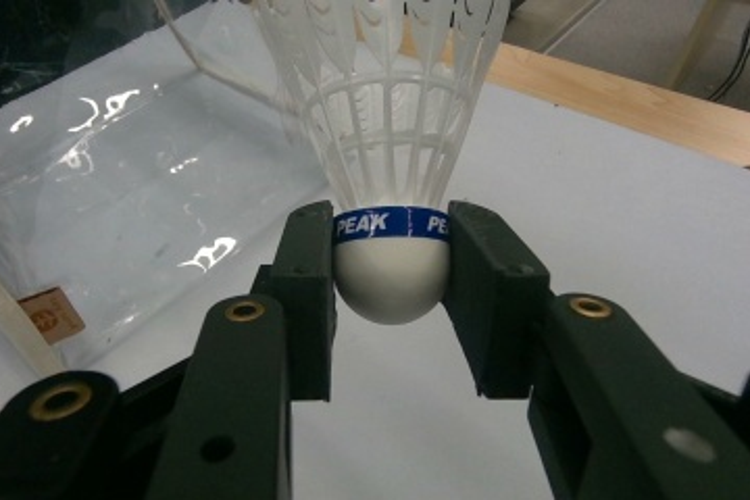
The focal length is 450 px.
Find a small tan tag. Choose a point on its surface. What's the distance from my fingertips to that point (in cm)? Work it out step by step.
Where the fingertips would meet: at (393, 276), depth ≈ 11.2 cm
Small tan tag: at (46, 307), depth ≈ 21.0 cm
Ahead = object depth − fingertip depth = 21.0 − 11.2 = 9.8 cm
Right of the fingertips ≈ -15.4 cm
Down from the fingertips ≈ 2.0 cm
Total distance = √(ahead² + right² + down²) = √(9.8² + (-15.4)² + 2.0²) = 18.4 cm
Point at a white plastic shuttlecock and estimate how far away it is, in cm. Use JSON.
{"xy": [392, 234], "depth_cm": 9.8}
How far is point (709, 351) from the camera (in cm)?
22.1
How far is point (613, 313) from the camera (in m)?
0.07
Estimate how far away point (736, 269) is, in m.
0.25
